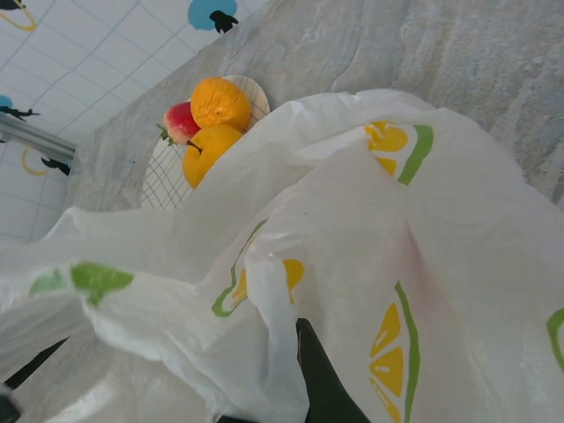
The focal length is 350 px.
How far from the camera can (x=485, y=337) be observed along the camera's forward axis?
7.17 inches

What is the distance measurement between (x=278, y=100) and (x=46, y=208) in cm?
70.0

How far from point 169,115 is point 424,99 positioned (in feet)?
1.030

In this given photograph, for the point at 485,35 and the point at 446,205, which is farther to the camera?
the point at 485,35

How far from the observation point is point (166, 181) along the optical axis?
507mm

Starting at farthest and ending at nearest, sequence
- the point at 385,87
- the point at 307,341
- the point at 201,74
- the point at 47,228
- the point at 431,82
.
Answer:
the point at 47,228, the point at 201,74, the point at 385,87, the point at 431,82, the point at 307,341

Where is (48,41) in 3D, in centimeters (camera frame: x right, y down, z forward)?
(-41.0, -29.4, 58.9)

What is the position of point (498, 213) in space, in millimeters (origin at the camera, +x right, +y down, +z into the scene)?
(120, 1, 192)

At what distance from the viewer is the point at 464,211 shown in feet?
0.633

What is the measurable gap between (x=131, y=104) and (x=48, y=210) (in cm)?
34.8

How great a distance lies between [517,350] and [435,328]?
41 mm

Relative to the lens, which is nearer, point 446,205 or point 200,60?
point 446,205

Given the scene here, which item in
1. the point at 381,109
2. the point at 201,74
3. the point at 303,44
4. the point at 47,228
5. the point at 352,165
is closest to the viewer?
the point at 352,165

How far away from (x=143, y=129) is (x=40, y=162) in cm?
38.8

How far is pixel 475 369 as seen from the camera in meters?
0.180

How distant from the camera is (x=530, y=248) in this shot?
0.609 ft

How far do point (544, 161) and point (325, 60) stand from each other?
24.4 centimetres

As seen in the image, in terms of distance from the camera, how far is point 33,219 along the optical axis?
0.786 m

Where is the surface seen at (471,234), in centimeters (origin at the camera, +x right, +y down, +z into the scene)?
(10.5, 1.3, 19.2)

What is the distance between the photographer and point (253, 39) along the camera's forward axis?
0.491m

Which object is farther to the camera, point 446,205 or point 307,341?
point 446,205

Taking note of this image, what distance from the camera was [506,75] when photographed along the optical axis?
10.12 inches

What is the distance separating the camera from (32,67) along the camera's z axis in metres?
0.640
